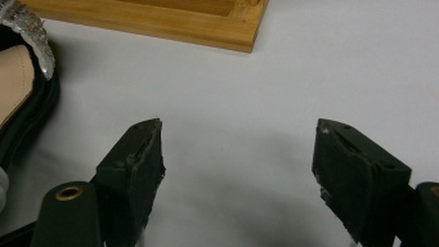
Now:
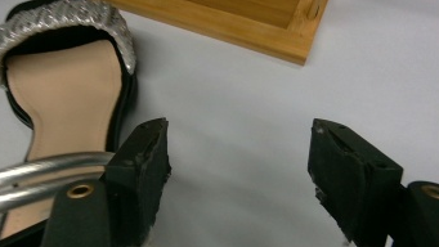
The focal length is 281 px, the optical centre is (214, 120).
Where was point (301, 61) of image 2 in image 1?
[247, 47]
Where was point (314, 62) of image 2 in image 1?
[263, 49]
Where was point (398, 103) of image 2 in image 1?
[360, 80]
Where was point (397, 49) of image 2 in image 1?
[351, 27]
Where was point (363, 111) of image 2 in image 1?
[322, 92]
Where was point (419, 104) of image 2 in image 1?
[383, 79]
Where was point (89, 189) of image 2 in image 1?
on the gripper
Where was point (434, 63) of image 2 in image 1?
[392, 36]
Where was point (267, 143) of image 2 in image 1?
[212, 140]
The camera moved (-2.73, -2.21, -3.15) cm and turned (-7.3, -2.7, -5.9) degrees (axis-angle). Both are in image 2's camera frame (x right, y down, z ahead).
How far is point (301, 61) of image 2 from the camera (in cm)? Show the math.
Match in image 1: (247, 47)
Lens distortion: small
Without the rotation = (247, 47) rotated by (7.3, 2.7, 5.9) degrees = (272, 11)
Parallax in y = 11 − 61 = -50 px
Pixels from centre = 11 − 120 = -109 px
Depth = (focal length × move down − pixels from centre × move ahead) / parallax = (281 × (-2.21) − (-109) × (-3.15)) / (-50) = (-621.01 − 343.35) / (-50) = -964.36 / (-50) = 19.3 cm
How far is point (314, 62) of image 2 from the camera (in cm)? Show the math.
Match in image 1: (263, 49)
Lens distortion: small
Without the rotation = (263, 49) rotated by (7.3, 2.7, 5.9) degrees = (288, 15)
Parallax in y = 15 − 62 = -47 px
Pixels from centre = 15 − 120 = -105 px
Depth = (focal length × move down − pixels from centre × move ahead) / parallax = (281 × (-2.21) − (-105) × (-3.15)) / (-47) = (-621.01 − 330.75) / (-47) = -951.76 / (-47) = 20.3 cm
